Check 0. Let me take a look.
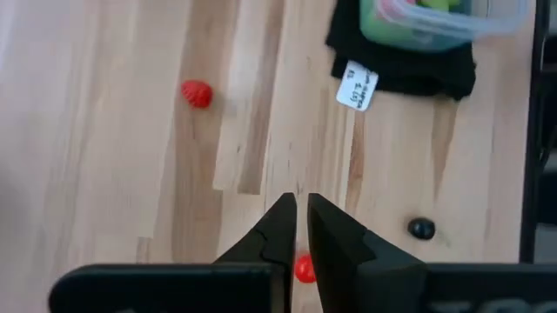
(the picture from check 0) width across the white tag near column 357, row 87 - 3.7 cm
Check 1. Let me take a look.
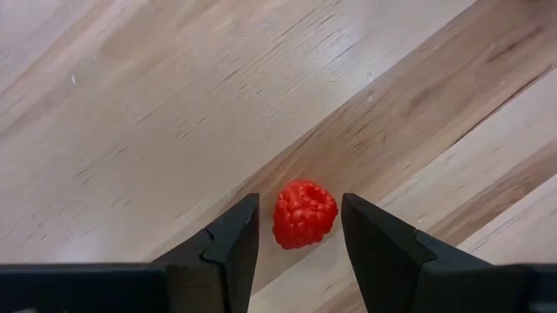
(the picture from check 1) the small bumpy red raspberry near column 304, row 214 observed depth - 10.4 cm
